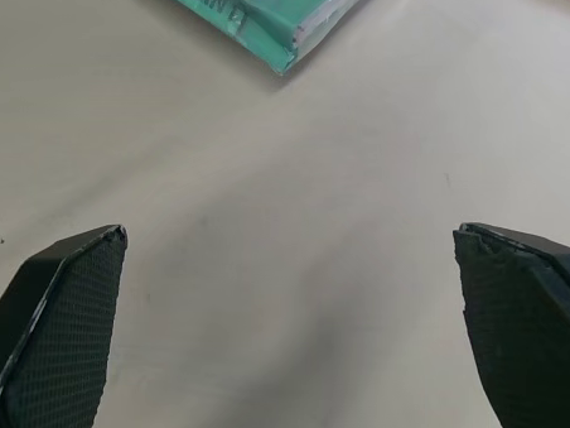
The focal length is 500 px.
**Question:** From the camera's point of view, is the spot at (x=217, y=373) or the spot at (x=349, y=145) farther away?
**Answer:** the spot at (x=349, y=145)

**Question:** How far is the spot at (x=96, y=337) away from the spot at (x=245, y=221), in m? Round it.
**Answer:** ~0.09 m

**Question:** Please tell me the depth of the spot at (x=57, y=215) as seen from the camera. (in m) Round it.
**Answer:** ~0.15 m

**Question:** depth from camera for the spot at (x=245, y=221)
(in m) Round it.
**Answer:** ~0.17 m

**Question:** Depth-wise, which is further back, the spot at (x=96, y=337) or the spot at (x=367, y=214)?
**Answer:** the spot at (x=367, y=214)

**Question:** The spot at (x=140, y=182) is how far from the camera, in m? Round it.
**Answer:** ~0.17 m

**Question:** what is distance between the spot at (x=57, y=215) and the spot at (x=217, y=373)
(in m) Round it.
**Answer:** ~0.07 m

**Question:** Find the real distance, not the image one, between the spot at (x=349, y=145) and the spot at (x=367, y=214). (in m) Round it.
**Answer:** ~0.03 m

